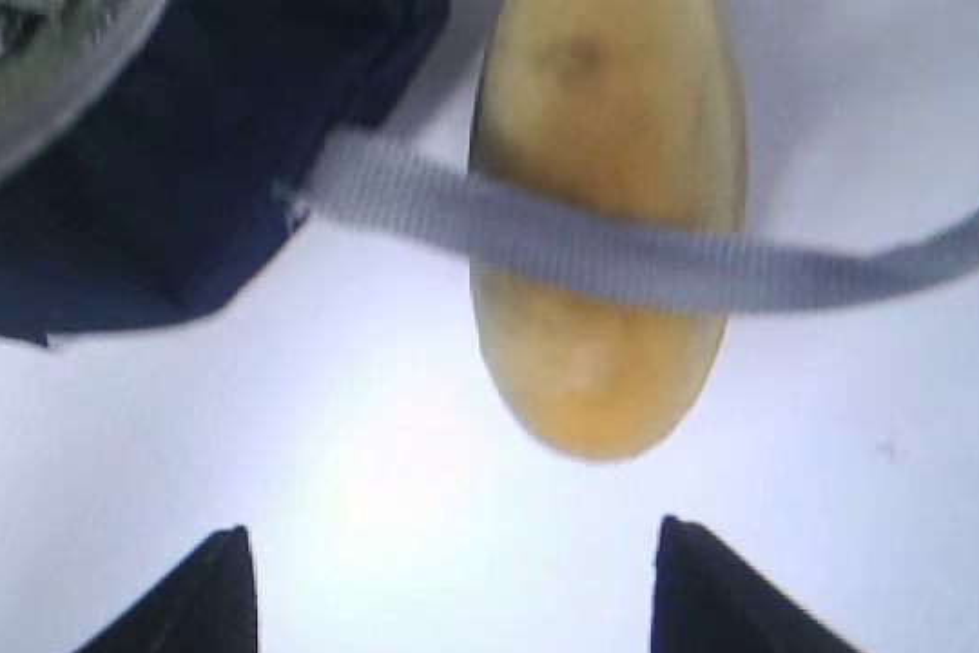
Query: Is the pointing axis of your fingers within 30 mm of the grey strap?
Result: Nope.
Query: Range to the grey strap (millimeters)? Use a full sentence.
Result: In this image, the depth of the grey strap is roughly 158 mm.
